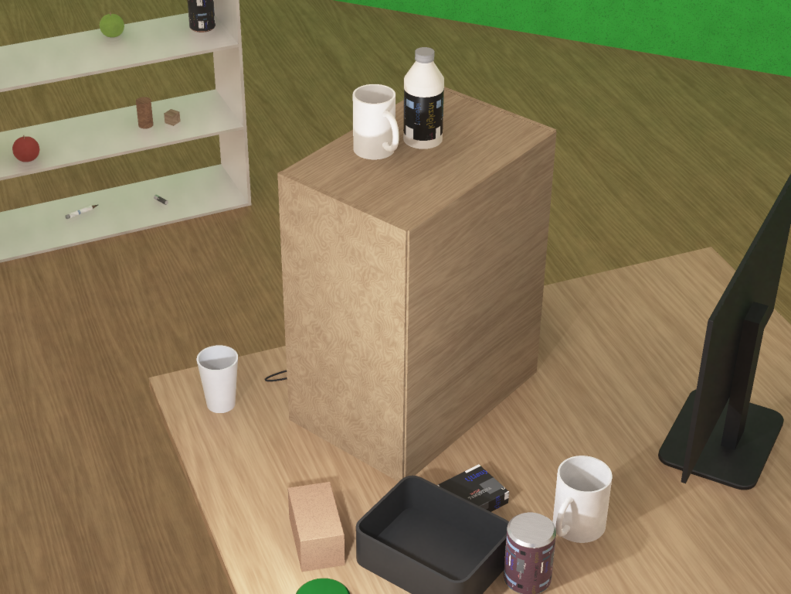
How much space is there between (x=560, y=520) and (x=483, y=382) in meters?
0.34

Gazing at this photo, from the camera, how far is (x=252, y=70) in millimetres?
5109

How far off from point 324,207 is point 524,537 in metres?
0.58

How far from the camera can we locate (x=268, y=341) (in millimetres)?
3852

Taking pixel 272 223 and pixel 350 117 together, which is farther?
pixel 350 117

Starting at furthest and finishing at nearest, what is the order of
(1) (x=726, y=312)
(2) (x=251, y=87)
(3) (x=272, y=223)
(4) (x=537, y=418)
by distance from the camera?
1. (2) (x=251, y=87)
2. (3) (x=272, y=223)
3. (4) (x=537, y=418)
4. (1) (x=726, y=312)

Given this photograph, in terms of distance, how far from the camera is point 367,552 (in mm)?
2237

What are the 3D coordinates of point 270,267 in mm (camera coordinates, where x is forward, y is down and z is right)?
(4131, -85, -356)

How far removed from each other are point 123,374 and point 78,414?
179mm

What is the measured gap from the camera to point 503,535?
7.437ft

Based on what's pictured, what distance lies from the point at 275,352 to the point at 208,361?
18.2 centimetres

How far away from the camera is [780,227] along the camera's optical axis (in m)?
2.42

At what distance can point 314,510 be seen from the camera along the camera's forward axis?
2269mm

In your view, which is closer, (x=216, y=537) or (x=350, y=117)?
(x=216, y=537)

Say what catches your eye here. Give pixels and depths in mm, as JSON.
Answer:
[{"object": "mug", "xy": [582, 499], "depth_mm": 2255}]

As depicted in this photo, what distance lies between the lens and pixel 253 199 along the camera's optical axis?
442.4cm

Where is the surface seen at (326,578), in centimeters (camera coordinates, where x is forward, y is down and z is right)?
(219.6, 42.7, -10.5)

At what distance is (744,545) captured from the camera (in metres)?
2.31
